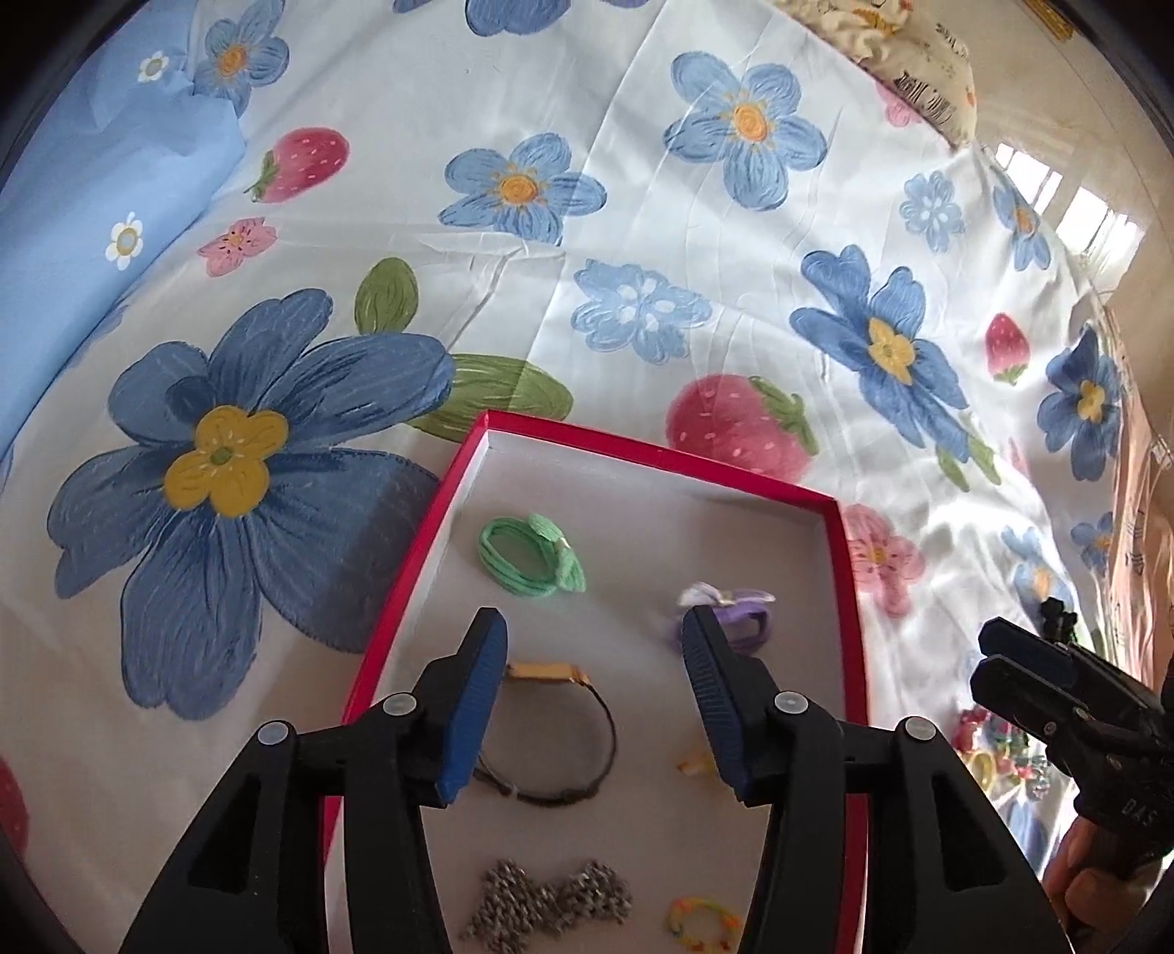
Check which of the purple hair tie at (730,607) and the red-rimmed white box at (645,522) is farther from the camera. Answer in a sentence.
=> I think the red-rimmed white box.
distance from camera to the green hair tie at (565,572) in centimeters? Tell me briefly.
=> Somewhere near 20.1 cm.
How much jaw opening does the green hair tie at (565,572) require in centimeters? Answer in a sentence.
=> It's about 4.3 cm across.
